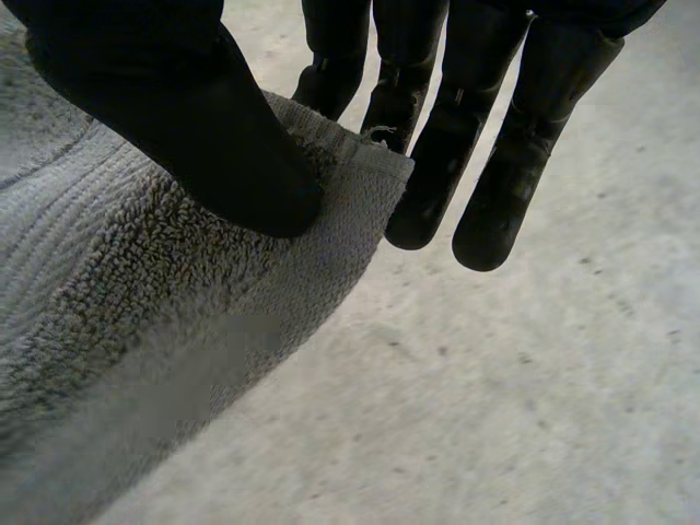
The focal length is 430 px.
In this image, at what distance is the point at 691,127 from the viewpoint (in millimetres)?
749

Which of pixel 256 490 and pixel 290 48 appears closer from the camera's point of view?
pixel 256 490

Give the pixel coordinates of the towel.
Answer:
(132, 329)

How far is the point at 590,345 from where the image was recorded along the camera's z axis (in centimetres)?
56.8

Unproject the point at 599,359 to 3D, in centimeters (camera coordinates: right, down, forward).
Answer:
(33.3, 13.2, 56.1)

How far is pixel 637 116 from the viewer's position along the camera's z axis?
749mm

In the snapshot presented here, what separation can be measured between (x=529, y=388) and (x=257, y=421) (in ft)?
1.102

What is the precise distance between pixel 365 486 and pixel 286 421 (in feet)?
0.374

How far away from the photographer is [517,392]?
534mm

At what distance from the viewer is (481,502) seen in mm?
479

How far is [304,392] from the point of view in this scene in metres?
0.514

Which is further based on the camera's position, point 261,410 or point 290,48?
point 290,48

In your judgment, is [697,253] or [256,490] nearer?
[256,490]

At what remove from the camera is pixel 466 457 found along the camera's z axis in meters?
0.498

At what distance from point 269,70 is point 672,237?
669mm

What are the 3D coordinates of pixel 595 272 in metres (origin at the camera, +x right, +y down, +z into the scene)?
(0.357, 0.020, 0.614)

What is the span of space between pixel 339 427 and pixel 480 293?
10.07 inches

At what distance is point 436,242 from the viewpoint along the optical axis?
615mm
